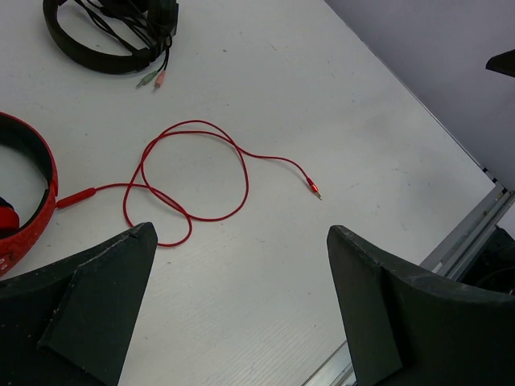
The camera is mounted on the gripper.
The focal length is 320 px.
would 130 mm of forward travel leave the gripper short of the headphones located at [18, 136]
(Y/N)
Y
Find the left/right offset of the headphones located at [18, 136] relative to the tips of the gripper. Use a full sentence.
In the left-right direction, the headphones located at [18, 136] is displaced from the claw by 25.0 cm to the left.
